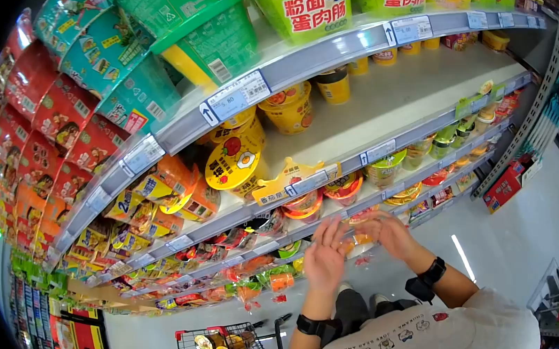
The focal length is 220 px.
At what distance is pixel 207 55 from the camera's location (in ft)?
0.73

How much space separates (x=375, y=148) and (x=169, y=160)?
438mm

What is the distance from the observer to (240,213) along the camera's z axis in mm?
512

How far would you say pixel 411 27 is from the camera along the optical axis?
0.21m

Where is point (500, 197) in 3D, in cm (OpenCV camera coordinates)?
(146.1, 13.8, 84.2)

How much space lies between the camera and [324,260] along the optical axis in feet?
1.25

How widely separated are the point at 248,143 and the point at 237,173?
72 mm

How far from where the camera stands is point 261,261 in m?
0.88

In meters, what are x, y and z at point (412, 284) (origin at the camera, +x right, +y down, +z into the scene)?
(0.250, 0.213, 0.313)

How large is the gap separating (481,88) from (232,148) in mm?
675

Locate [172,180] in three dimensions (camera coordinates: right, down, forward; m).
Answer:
(-0.219, 0.012, 0.400)

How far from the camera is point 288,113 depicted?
0.48 metres

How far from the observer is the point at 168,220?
1.686 ft

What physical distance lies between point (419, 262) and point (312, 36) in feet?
1.45

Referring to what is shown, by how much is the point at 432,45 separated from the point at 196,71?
797 millimetres

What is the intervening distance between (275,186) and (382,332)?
13.58 inches

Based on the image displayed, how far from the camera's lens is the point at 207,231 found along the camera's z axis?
0.53 metres

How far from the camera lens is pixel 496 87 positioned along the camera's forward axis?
1.137 ft
